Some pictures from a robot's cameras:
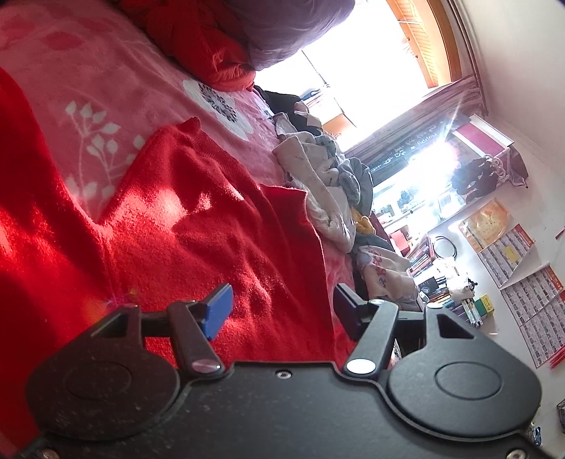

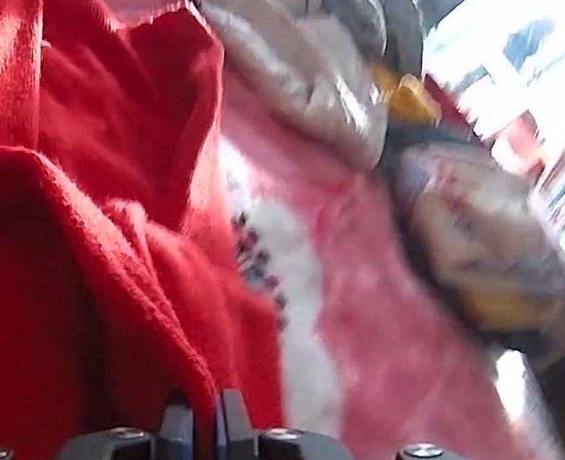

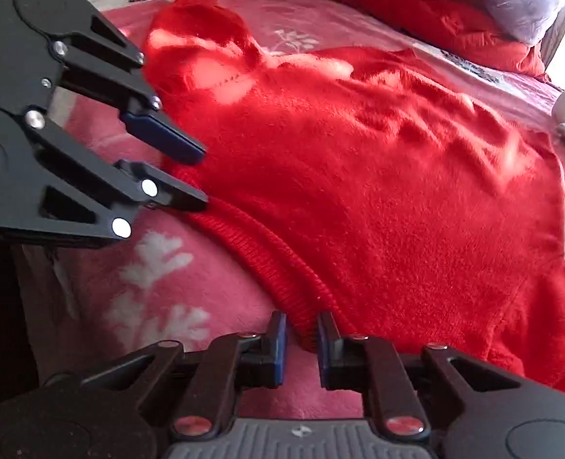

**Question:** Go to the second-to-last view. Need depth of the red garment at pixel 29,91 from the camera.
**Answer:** about 0.247 meters

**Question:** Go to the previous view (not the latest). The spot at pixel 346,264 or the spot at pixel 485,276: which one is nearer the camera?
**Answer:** the spot at pixel 346,264

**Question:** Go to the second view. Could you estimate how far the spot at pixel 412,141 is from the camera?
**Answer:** about 0.740 meters

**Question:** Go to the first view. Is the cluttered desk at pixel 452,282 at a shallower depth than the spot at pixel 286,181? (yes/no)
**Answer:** no

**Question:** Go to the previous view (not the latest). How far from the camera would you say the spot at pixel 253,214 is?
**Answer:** about 0.393 meters

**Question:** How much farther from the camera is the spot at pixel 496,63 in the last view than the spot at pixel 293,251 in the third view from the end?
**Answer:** 0.239 meters

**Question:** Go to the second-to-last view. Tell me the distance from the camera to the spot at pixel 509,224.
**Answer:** about 0.609 meters

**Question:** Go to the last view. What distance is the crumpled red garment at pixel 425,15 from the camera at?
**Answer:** about 0.520 meters

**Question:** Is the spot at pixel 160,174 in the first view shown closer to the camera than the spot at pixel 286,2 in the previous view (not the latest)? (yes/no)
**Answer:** yes

